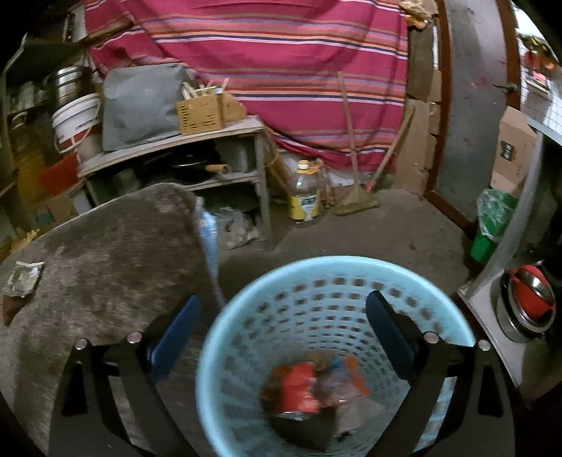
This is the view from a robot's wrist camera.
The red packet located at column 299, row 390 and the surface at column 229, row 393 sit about 13 centimeters from each other.
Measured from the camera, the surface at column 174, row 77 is 57 centimeters away.
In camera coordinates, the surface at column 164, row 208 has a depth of 35 centimeters.
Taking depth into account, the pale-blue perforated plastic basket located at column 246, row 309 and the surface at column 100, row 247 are 29 centimeters apart.
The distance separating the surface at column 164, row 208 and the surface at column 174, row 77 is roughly 59 centimeters.
